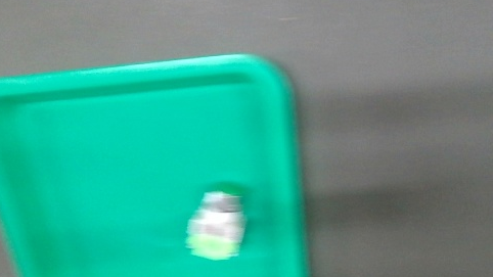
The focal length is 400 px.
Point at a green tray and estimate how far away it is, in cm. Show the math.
Location: (100, 159)
Opposite edges: (9, 247), (302, 220)
Span in pixels = √((302 − 9)² + (247 − 220)²) = 294 px
Actual span ≈ 26.6 cm
Depth = focal length × actual span / span in pixels = 400 × 26.6 / 294 = 36.2 cm
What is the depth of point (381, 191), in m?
0.342
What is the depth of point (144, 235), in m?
0.372
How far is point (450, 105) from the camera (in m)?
0.313
